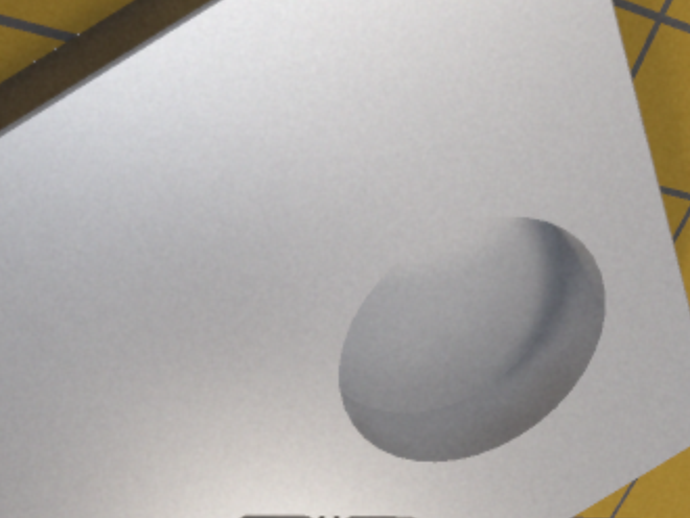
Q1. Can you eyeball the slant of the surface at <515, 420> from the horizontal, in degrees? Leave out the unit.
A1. 90

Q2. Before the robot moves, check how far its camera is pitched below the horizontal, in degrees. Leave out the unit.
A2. 56

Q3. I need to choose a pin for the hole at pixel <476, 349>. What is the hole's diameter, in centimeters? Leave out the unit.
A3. 5

